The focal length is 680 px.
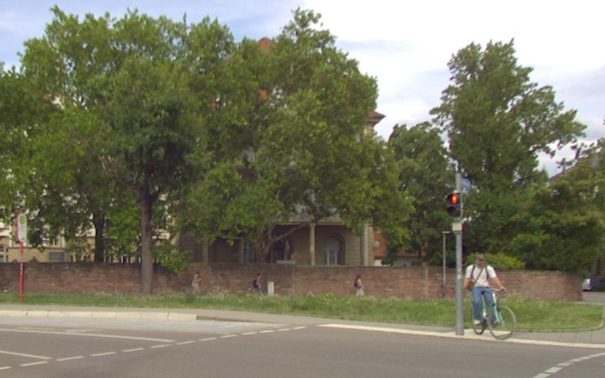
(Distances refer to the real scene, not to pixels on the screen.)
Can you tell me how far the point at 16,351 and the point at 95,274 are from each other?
35.0m

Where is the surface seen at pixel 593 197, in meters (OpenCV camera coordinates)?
(23.68, 0.94, 63.76)

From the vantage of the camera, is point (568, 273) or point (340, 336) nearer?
point (340, 336)

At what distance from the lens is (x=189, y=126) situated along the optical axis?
28.0 m

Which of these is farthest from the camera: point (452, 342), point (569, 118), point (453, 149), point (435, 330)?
point (453, 149)

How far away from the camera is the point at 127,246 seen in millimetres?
41475

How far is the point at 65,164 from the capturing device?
41846 millimetres

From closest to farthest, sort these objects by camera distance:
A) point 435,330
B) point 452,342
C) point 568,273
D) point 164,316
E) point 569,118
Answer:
1. point 452,342
2. point 435,330
3. point 164,316
4. point 568,273
5. point 569,118

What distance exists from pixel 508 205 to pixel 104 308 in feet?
153

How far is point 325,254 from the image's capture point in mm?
61400

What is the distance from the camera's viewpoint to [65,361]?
9.69 metres

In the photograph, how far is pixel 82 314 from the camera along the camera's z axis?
20.7 m

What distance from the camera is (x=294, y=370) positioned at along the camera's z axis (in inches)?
376

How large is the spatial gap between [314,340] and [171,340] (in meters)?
2.83

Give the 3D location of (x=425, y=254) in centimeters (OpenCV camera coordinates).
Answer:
(1347, 734, 8162)

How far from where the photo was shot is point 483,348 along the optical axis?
13.2 m

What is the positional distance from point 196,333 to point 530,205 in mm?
54822

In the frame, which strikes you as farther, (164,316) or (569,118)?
(569,118)

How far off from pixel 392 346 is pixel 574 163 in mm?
55398

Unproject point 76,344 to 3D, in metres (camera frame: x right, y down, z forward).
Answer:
(-4.23, 2.84, 12.21)

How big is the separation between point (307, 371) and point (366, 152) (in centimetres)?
3571

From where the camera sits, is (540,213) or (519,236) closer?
(540,213)

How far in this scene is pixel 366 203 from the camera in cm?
4425
